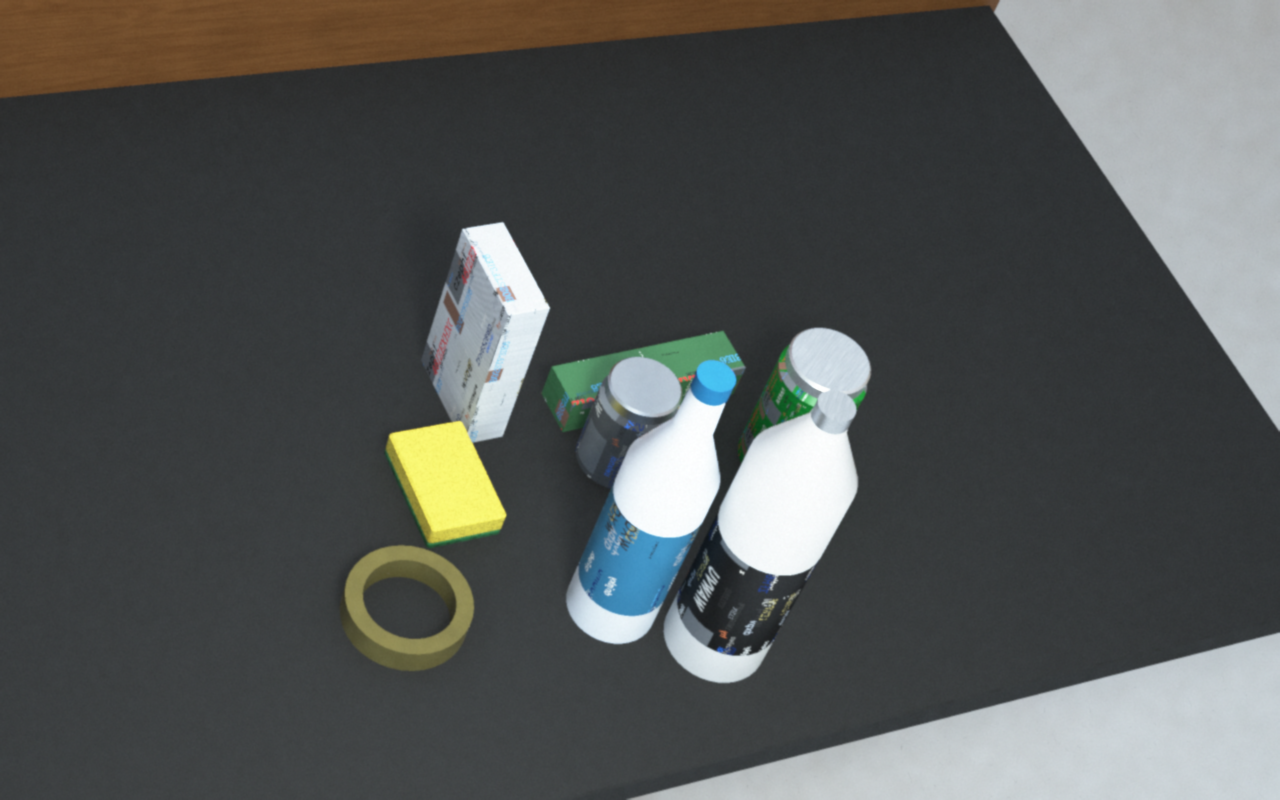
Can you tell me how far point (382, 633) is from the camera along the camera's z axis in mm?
1873

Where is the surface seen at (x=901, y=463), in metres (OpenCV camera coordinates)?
(0.238, 0.058, 2.173)

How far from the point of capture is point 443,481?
6.503 ft

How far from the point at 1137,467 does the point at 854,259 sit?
337mm

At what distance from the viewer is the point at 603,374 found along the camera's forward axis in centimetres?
208.9

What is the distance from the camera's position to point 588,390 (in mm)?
2073

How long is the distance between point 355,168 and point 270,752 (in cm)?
63.6

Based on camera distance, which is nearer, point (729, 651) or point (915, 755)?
point (729, 651)

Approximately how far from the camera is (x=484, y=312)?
6.433 feet

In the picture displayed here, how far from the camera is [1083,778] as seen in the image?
290.9 centimetres

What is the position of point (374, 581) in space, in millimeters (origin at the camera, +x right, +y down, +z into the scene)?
(-214, 147, 1929)

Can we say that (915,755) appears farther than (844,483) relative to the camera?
Yes

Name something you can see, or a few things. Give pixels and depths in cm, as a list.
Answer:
- jar [625, 414]: 198.8 cm
- sponge [444, 484]: 198.0 cm

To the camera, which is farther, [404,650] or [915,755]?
[915,755]

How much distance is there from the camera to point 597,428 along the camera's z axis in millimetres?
2018

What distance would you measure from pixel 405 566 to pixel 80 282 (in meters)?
0.391

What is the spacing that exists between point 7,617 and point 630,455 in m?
0.490

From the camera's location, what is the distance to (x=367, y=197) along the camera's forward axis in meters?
2.203
